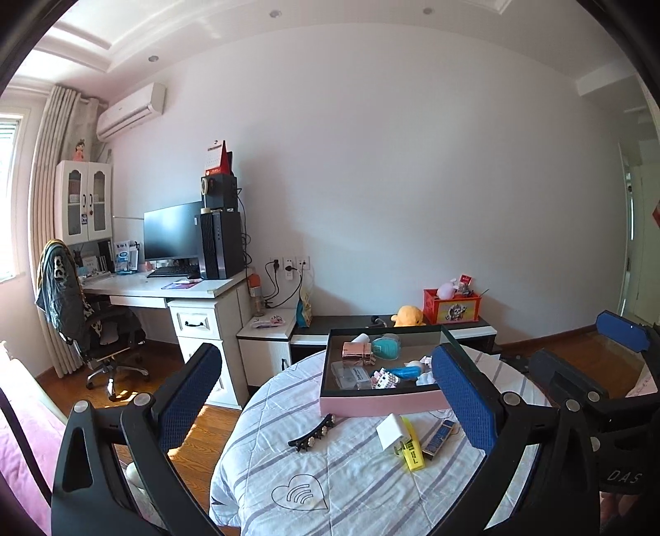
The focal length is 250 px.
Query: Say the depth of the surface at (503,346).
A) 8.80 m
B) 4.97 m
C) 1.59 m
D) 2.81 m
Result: C) 1.59 m
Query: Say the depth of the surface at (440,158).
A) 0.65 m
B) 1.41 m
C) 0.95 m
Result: B) 1.41 m
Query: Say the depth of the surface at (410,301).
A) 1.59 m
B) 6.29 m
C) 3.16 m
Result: A) 1.59 m
